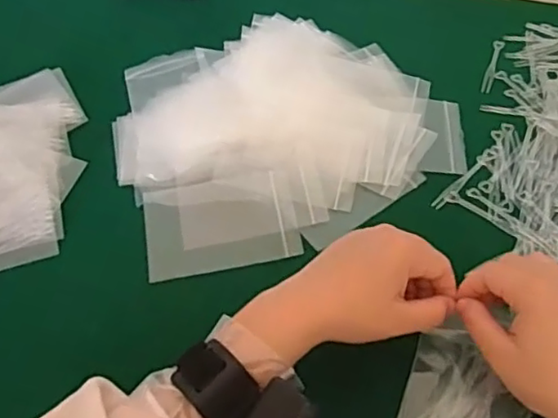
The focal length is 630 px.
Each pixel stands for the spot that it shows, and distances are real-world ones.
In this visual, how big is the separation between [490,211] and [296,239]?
0.16 meters

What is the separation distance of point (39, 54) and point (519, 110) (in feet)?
1.81

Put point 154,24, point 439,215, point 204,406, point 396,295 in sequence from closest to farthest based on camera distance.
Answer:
point 204,406
point 396,295
point 439,215
point 154,24

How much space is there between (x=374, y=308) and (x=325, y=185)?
0.15 meters

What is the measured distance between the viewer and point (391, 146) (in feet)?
1.80

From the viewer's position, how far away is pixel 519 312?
39.4 cm

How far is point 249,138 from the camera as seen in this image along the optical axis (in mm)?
553

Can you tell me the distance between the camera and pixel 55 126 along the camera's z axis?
0.59m

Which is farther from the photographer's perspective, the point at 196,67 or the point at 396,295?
the point at 196,67

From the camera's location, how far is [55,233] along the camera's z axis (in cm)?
52.5

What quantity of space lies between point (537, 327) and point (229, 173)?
27.5 cm

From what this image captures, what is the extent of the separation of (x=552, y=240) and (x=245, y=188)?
0.832ft

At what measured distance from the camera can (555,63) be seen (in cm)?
61.5

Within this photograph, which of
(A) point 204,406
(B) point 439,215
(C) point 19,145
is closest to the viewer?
(A) point 204,406

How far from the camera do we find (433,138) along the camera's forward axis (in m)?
0.56

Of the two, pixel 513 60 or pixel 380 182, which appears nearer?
pixel 380 182

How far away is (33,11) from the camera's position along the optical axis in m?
0.77

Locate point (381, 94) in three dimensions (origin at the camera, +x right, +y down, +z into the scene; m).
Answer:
(0.097, -0.109, 0.586)

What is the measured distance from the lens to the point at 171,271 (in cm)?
50.1

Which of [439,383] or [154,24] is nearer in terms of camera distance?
[439,383]

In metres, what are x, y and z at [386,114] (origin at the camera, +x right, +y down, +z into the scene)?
(0.098, -0.087, 0.568)

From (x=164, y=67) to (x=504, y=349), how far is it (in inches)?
15.96

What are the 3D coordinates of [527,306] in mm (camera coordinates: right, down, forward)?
(156, 61, 393)
